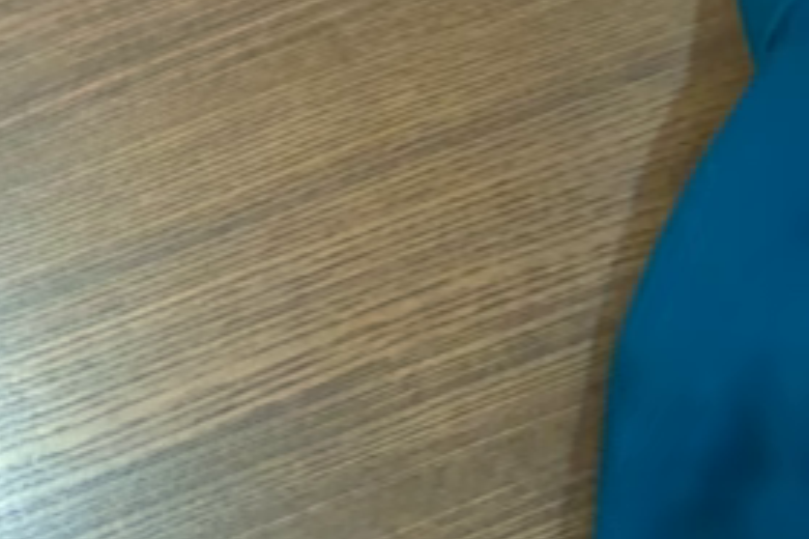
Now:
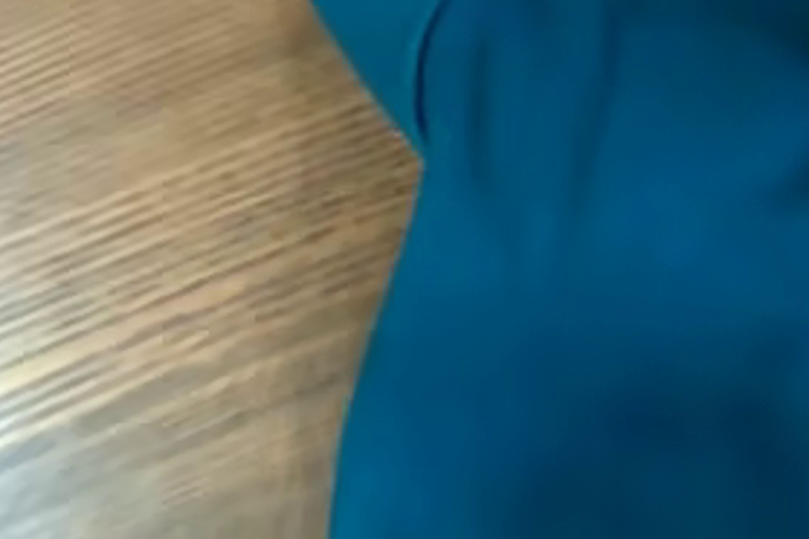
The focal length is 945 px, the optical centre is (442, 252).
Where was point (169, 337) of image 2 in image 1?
[367, 335]
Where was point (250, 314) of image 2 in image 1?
[424, 321]
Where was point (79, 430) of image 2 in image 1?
[303, 398]
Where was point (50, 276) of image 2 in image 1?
[289, 290]
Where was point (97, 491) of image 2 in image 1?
[312, 442]
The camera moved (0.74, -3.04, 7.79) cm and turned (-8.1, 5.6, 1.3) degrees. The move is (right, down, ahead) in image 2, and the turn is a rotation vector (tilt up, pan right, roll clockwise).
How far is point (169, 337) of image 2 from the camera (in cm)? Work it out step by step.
Same point in image 1: (367, 335)
Lens distortion: small
Without the rotation = (367, 335) rotated by (8.1, -5.6, -1.3) degrees = (274, 204)
Shift in y = 204 - 337 = -133 px
Pixels from centre = 204 - 252 = -48 px
Depth = (focal length · move down - pixels from centre · move ahead) / shift = (945 · (-3.04) - (-48) · 7.79) / (-133) = (-2872.8 - (-373.92)) / (-133) = -2498.88 / (-133) = 18.8 cm
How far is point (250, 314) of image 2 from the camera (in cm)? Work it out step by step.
Same point in image 1: (424, 321)
Lens distortion: small
Without the rotation = (424, 321) rotated by (8.1, -5.6, -1.3) degrees = (331, 189)
Shift in y = 189 - 314 = -125 px
Pixels from centre = 189 - 252 = -63 px
Depth = (focal length · move down - pixels from centre · move ahead) / shift = (945 · (-3.04) - (-63) · 7.79) / (-125) = (-2872.8 - (-490.77)) / (-125) = -2382.03 / (-125) = 19.1 cm
